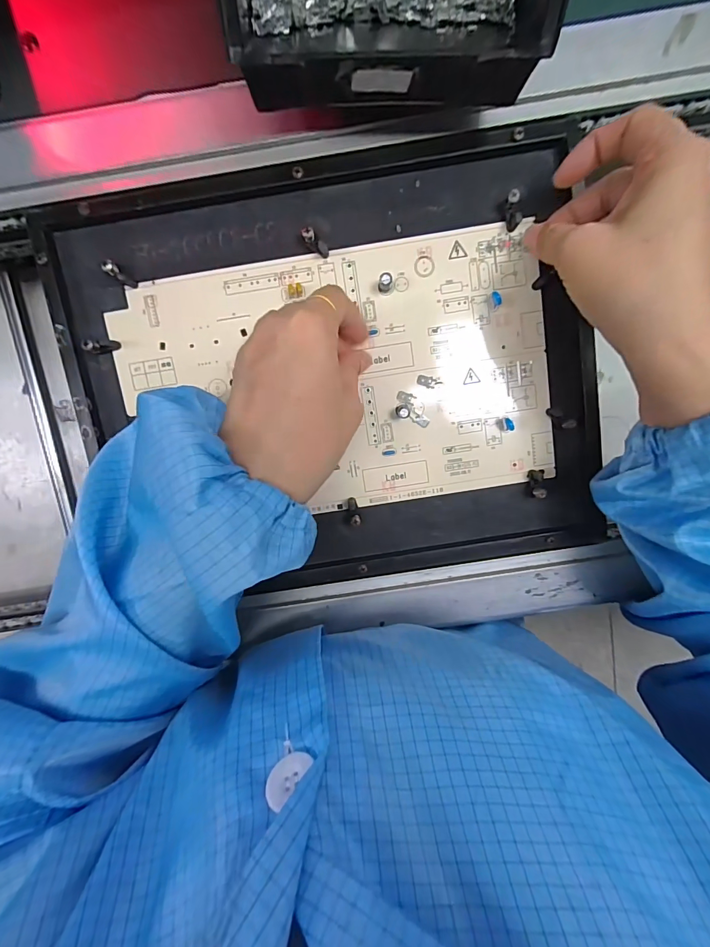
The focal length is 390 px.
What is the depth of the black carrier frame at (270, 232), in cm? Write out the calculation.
Edge pixels: (76, 406), (592, 329)
Actual size: about 35.6 cm
Size in the image = sqrt((592 - 76)^2 + (406 - 329)^2) = 522 px
Distance = focal length * actual size / size in the image = 390 * 35.6 / 522 = 26.6 cm
